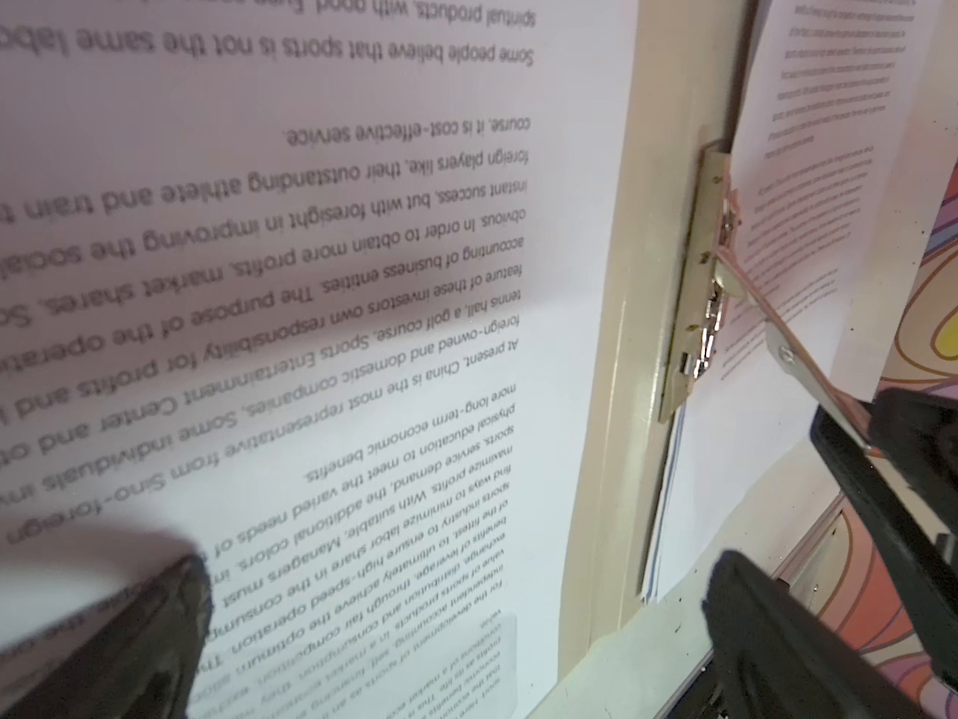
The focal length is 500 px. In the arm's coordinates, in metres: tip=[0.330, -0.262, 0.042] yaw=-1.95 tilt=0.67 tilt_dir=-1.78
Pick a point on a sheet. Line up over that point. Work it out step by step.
Sheet: at (176, 138)
Where the gripper would land: (363, 498)
Error right in the picture ≈ -0.026 m
Error up in the picture ≈ 0.076 m
Picture right, in the arm's axes = (cos(yaw), sin(yaw)) = (cos(-1.95), sin(-1.95)) = (-0.370, -0.929)
Picture up, in the arm's axes = (-sin(yaw), cos(yaw)) = (0.929, -0.370)
Move = error right × picture right + error up × picture up = -0.026 × (-0.370, -0.929) + 0.076 × (0.929, -0.370) = (0.080, -0.004) m
New position = tip + move = (0.330, -0.262) + (0.080, -0.004) = (0.410, -0.266) m
Distance to move = √(0.080² + (-0.004)²) = 0.080 m
Lined up to begin with (within 0.02 m)? 0.080 ≥ 0.02, so no
